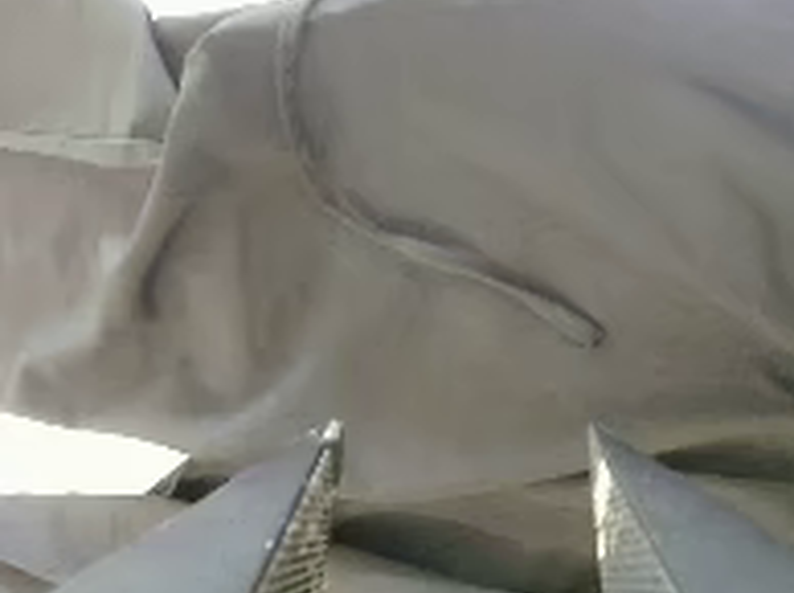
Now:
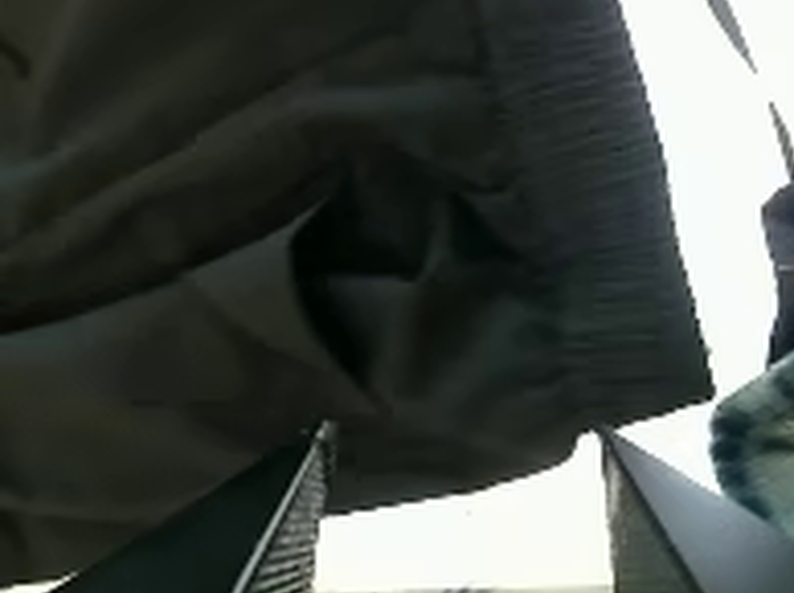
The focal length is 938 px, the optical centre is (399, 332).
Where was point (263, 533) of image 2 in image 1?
on the gripper
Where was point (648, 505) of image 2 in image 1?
on the gripper
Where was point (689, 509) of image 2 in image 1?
on the gripper
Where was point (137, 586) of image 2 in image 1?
on the gripper
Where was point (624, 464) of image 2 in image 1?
on the gripper
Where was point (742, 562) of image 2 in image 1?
on the gripper
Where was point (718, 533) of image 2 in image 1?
on the gripper
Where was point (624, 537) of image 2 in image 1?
on the gripper
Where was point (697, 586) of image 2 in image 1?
on the gripper
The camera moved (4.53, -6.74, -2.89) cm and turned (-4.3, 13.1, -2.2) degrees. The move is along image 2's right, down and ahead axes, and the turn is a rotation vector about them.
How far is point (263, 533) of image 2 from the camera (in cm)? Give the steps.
In image 1: it moves with the camera, so can't triangulate
Estimated depth ≈ 12.4 cm
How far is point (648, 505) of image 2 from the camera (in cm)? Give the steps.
In image 1: it moves with the camera, so can't triangulate
Estimated depth ≈ 13.4 cm
